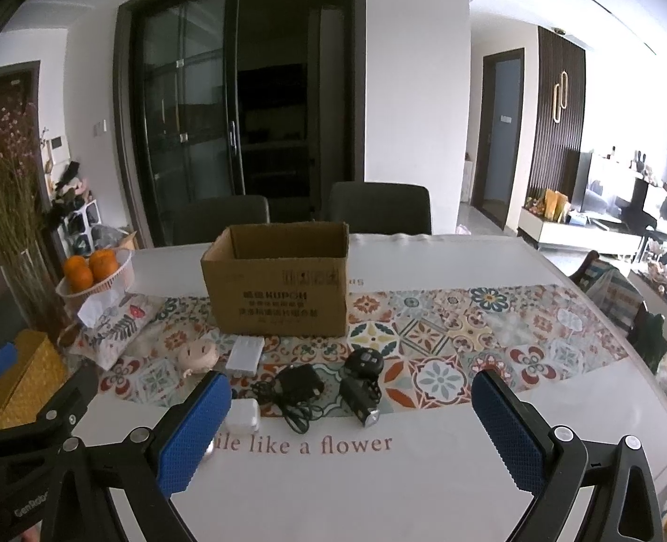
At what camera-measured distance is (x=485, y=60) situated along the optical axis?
8.499 feet

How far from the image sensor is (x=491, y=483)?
0.24 metres

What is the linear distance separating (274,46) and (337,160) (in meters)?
0.88

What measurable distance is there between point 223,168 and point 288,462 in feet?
5.66

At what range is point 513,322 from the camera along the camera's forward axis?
495mm

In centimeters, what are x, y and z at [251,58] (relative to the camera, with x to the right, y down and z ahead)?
(-51.6, -130.4, 137.7)

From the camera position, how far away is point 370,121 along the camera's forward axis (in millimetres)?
1414

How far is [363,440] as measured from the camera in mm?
320

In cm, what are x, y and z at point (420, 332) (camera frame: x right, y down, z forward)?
(15.3, 10.9, 49.0)

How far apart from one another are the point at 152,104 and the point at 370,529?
2160 mm

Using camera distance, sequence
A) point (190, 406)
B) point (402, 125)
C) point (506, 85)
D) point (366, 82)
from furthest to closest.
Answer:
point (506, 85)
point (402, 125)
point (366, 82)
point (190, 406)

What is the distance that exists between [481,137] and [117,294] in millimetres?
3994

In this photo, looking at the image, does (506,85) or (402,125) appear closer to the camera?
(402,125)

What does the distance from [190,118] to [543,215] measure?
294.5 cm

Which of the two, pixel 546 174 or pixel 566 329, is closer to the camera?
pixel 566 329

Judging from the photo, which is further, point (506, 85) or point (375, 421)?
point (506, 85)

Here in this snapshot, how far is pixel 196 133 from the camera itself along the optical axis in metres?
1.51

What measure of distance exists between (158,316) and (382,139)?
1393 millimetres

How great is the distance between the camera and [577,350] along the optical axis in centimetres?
40.4

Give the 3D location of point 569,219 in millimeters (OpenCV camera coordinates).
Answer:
(2251, -547, 2087)

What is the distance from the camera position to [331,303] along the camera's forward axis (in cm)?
44.6

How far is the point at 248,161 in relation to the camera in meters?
1.77

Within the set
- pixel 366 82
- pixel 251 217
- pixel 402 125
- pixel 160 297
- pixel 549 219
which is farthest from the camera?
pixel 549 219
